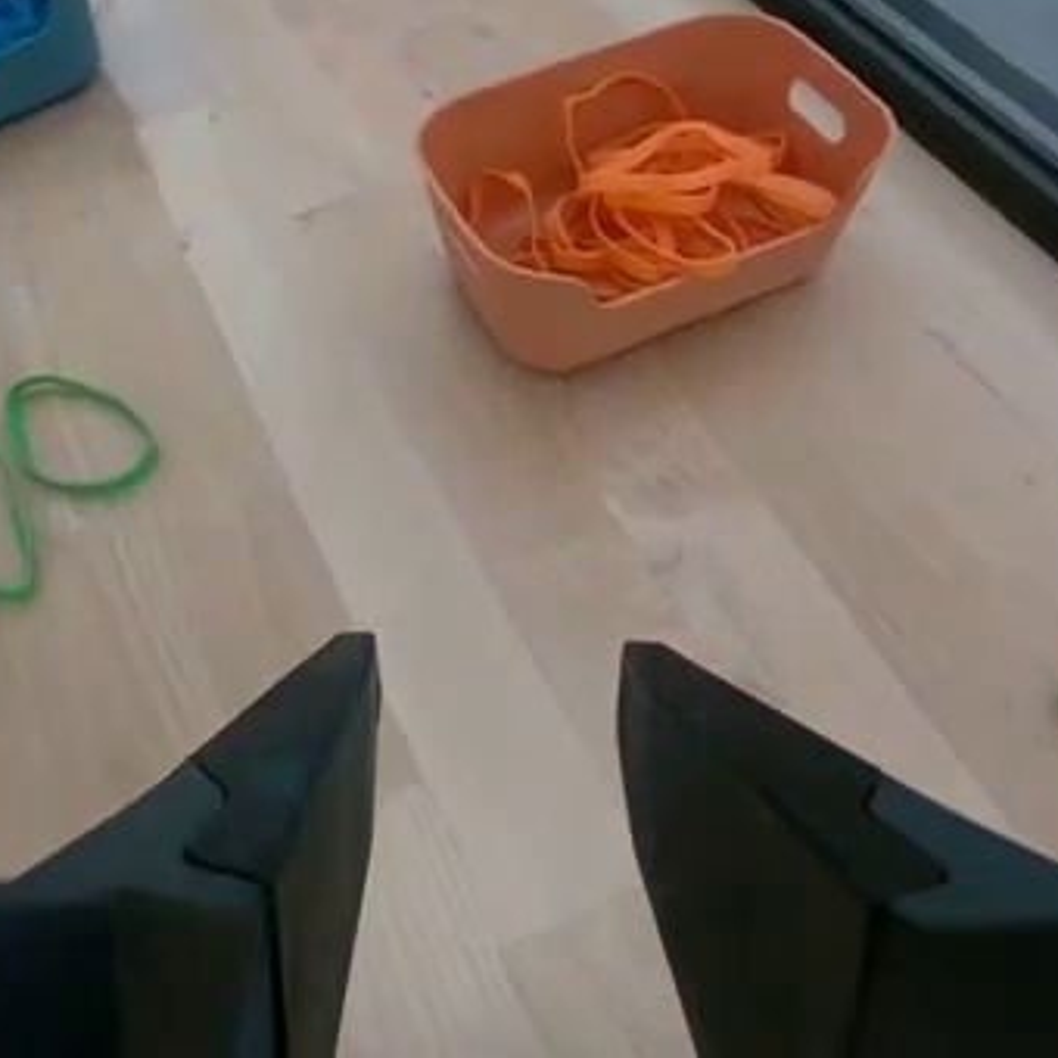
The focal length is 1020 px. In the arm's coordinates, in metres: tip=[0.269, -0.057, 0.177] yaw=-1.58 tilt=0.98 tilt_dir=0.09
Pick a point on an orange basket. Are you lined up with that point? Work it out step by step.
Orange basket: at (742, 63)
Spot straight below the gripper: (554, 987)
Gap right in the picture ≈ 0.096 m
Gap up in the picture ≈ 0.315 m
Picture right, in the arm's axes = (cos(yaw), sin(yaw)) = (cos(-1.58), sin(-1.58)) = (-0.009, -1.000)
Picture up, in the arm's axes = (-sin(yaw), cos(yaw)) = (1.000, -0.009)
Move = gap right · picture right + gap up · picture up = 0.096 · (-0.009, -1.000) + 0.315 · (1.000, -0.009) = (0.314, -0.099) m
New position = tip + move = (0.269, -0.057) + (0.314, -0.099) = (0.583, -0.156) m
Distance to move = √(0.314² + (-0.099)²) = 0.329 m
Lined up (within 0.02 m)? 0.329 ≥ 0.02, so no
